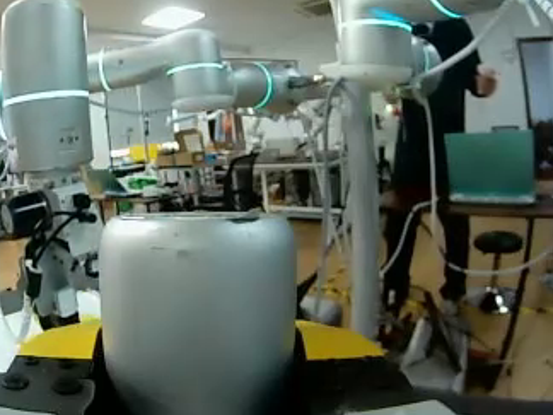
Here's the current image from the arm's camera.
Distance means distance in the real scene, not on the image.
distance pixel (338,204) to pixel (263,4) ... 99.2 inches
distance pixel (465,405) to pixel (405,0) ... 19.8 inches
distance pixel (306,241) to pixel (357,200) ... 91.7 inches
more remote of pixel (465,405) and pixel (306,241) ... pixel (306,241)
